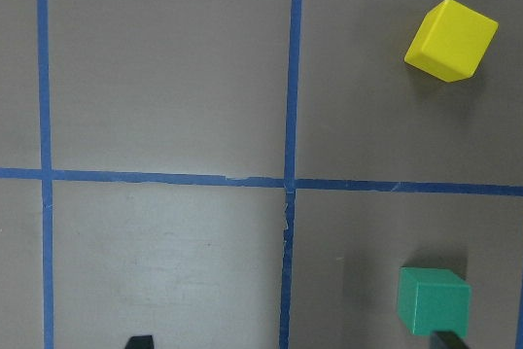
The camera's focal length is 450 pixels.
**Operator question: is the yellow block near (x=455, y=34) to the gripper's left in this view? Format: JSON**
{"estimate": false}

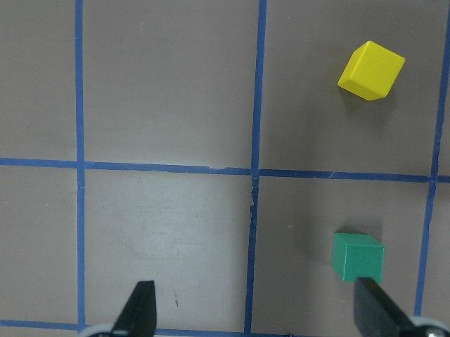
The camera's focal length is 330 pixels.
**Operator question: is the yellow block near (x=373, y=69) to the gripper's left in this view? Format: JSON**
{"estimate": false}

